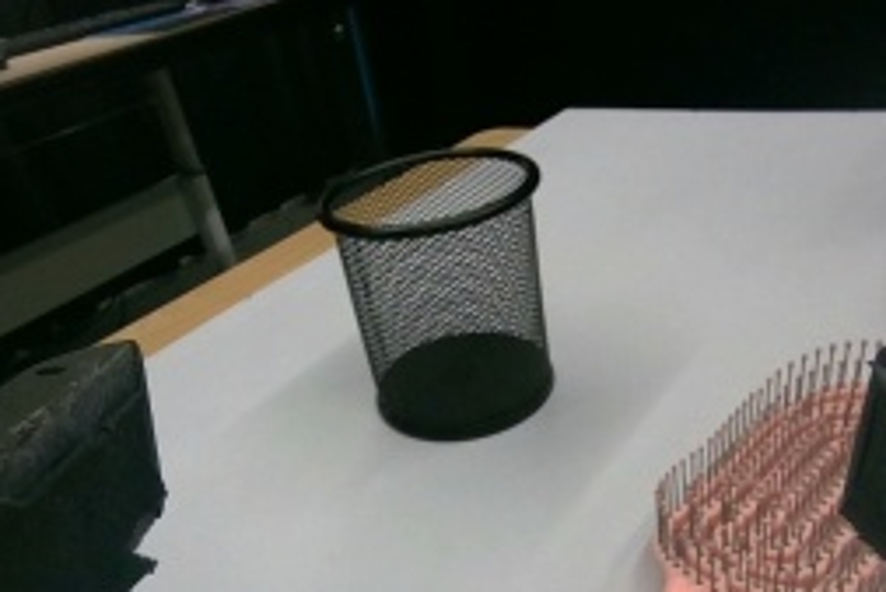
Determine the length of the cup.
approximately 126 millimeters
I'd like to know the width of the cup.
approximately 76 millimeters
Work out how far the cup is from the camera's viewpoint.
approximately 276 millimeters
